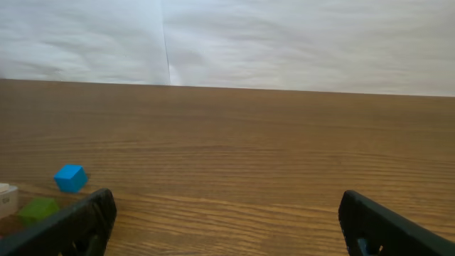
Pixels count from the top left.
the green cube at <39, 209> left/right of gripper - left
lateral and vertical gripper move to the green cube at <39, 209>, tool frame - left: 21.8 cm and down: 13.2 cm
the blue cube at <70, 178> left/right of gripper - left
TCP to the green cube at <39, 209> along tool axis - 11.4 cm
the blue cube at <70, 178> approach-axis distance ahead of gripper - 16.9 cm
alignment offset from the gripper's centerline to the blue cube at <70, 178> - left: 21.7 cm and down: 13.4 cm
